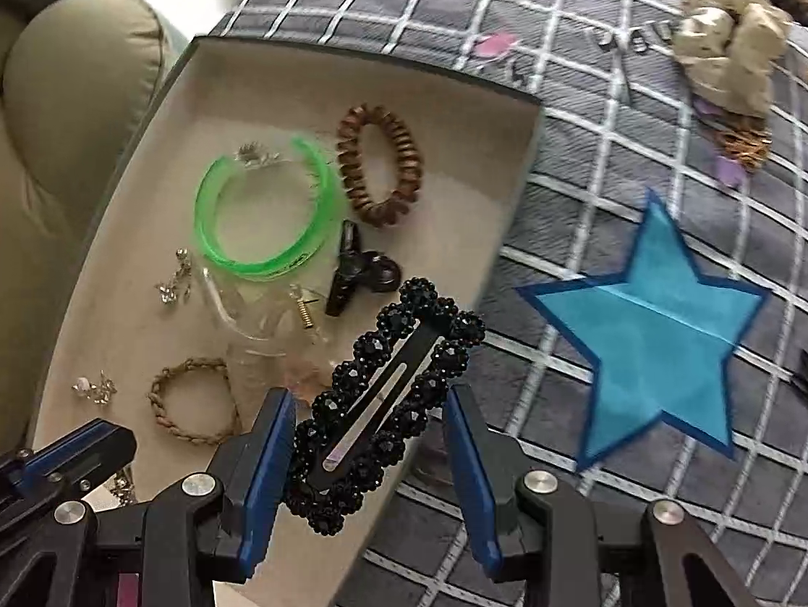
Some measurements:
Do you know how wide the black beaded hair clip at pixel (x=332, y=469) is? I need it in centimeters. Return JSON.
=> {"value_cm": 2.7}
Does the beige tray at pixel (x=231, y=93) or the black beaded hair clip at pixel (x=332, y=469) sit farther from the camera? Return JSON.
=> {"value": "beige tray"}
